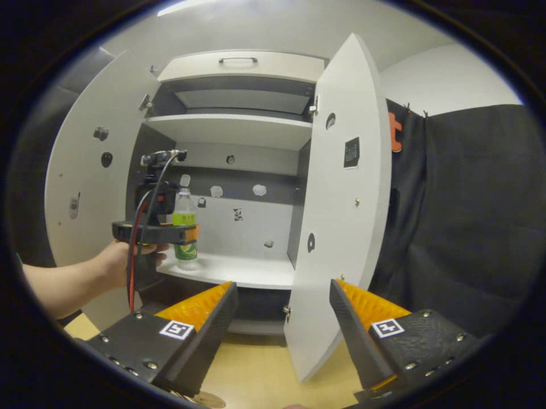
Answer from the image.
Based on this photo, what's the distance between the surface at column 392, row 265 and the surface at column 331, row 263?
Roughly 0.943 meters.
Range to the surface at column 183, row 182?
That's 0.646 meters.
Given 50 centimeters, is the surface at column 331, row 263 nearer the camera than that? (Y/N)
Y
